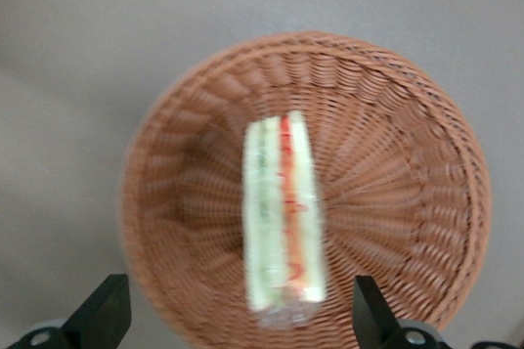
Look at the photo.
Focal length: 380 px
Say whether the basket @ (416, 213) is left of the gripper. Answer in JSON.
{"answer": false}

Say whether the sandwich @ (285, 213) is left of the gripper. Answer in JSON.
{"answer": false}

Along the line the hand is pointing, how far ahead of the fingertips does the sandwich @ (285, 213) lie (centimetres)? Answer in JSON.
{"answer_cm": 9.5}

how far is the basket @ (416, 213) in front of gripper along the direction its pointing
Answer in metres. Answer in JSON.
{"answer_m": 0.168}

